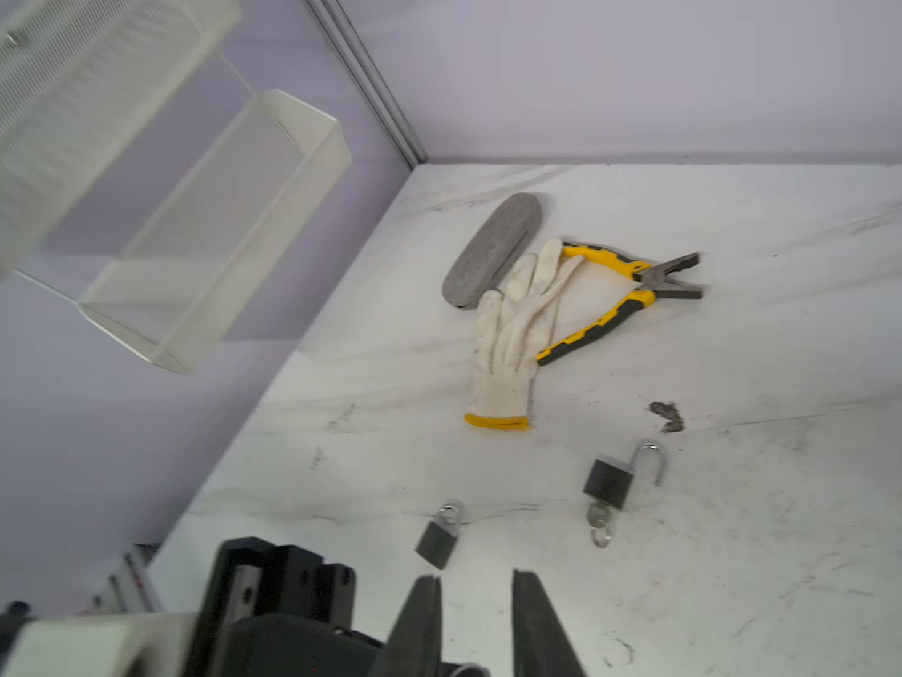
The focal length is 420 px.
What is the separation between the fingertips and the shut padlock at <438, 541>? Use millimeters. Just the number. 303
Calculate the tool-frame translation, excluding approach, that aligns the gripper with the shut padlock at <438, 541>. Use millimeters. 28 left, then 221 down
